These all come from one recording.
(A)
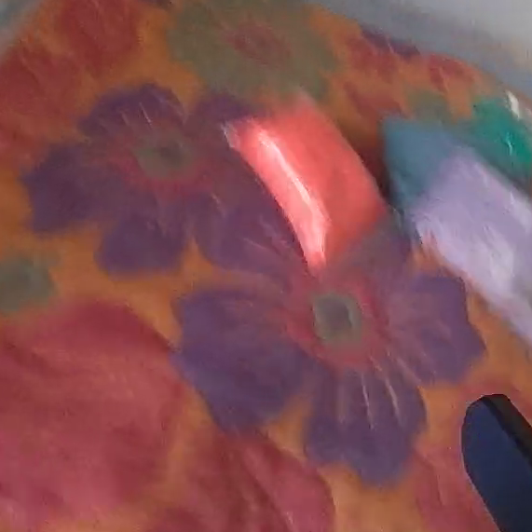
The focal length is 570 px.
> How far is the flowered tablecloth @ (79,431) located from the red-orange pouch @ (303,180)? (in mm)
114 mm
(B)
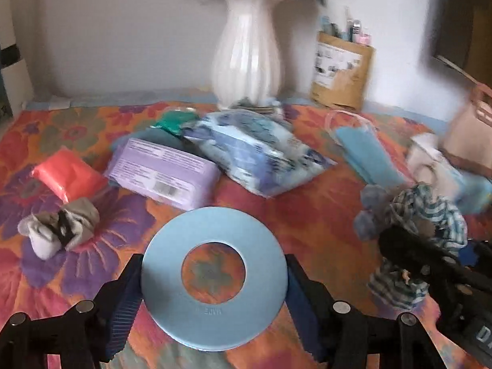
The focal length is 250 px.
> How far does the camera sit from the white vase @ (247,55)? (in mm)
244 mm
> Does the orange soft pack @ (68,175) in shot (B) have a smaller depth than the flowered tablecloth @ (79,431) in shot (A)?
nope
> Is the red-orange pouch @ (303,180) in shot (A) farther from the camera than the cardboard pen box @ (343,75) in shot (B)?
nope
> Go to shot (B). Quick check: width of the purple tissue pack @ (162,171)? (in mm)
44 mm
